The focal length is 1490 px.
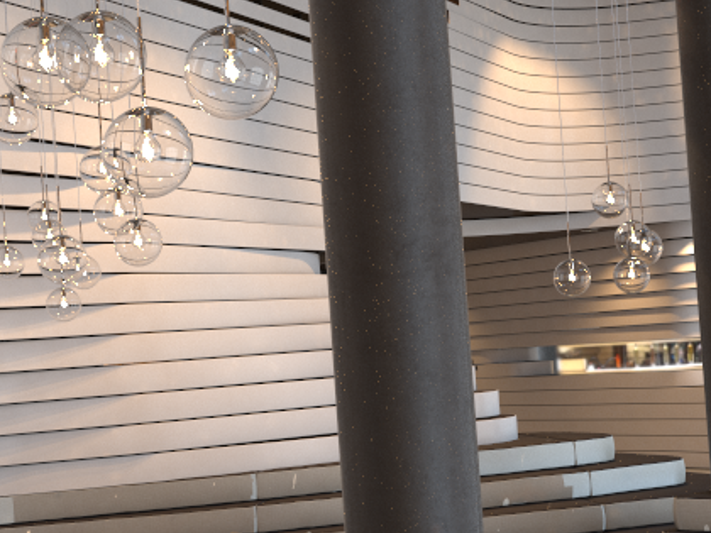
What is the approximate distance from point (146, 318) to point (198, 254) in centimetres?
74

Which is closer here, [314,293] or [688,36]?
[688,36]

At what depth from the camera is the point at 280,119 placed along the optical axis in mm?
10716

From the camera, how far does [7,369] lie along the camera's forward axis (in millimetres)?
8457

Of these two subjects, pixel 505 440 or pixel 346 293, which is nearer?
pixel 346 293

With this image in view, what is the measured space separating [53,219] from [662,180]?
980 cm

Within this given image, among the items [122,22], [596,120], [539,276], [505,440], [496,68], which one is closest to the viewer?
[122,22]

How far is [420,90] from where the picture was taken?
12.9ft

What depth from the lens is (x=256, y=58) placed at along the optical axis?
2.61 metres

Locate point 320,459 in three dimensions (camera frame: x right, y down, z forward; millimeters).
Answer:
(-218, 1211, 9333)

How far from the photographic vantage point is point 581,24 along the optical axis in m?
16.0

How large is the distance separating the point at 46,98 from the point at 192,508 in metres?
6.39

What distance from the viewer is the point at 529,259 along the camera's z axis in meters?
18.0

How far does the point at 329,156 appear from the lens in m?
3.98

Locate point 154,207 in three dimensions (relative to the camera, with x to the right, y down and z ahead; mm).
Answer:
(-1228, -361, 9161)

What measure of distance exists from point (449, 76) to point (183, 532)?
17.4 ft

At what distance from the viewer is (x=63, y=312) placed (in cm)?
721

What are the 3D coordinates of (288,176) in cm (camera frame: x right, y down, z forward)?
(-49, -65, 1087)

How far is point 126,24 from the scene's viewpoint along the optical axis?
2.74m

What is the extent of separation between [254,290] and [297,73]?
76.0 inches

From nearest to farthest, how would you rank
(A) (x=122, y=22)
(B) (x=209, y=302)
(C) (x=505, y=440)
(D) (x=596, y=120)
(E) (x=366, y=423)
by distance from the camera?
(A) (x=122, y=22)
(E) (x=366, y=423)
(B) (x=209, y=302)
(C) (x=505, y=440)
(D) (x=596, y=120)

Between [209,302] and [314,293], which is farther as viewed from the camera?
[314,293]

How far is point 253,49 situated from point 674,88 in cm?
1374
